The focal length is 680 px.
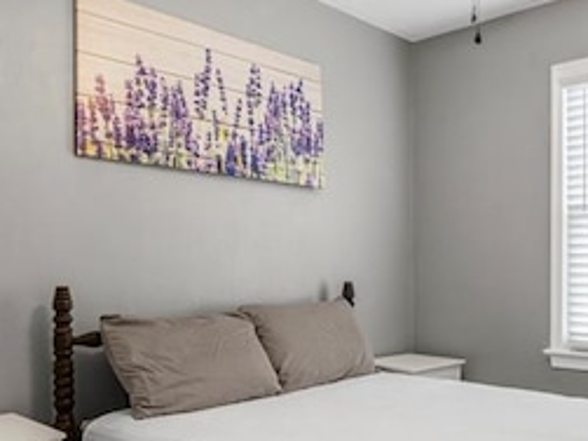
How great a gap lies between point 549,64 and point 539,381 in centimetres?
174

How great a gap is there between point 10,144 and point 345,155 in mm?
1840

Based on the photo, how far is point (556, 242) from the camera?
11.7 ft

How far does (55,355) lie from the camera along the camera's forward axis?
262cm

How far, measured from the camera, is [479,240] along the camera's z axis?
3.94m

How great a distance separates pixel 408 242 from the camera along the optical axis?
4308 millimetres

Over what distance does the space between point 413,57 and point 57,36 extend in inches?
91.9

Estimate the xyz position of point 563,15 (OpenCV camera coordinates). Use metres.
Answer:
(1.47, -1.10, 3.62)

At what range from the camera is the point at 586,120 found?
3504mm

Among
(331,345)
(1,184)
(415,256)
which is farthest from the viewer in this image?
(415,256)

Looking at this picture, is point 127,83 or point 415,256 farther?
point 415,256

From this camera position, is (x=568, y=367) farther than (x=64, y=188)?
Yes

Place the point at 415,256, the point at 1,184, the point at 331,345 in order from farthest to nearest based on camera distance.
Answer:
the point at 415,256 → the point at 331,345 → the point at 1,184

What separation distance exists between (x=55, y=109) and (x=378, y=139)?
6.44 feet

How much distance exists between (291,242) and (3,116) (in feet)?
4.92

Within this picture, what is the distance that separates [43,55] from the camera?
280 centimetres

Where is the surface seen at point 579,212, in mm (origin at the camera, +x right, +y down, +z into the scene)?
(1540, -40, 3503)

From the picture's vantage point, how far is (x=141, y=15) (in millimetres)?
3062

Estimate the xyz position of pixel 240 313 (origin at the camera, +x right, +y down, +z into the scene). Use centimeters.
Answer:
(-23, 44, 317)

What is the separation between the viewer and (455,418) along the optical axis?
2302mm

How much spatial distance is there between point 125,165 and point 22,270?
2.02 feet

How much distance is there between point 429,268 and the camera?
4199mm
